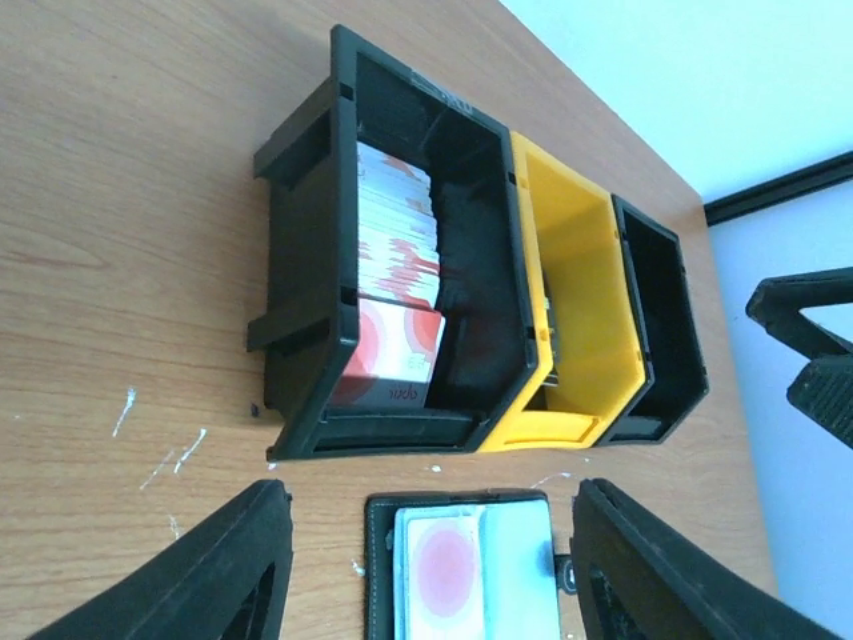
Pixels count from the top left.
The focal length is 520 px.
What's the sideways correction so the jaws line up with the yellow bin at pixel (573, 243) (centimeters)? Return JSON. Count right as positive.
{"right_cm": 10.7}
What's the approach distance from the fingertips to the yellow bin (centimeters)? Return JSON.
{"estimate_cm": 30.4}
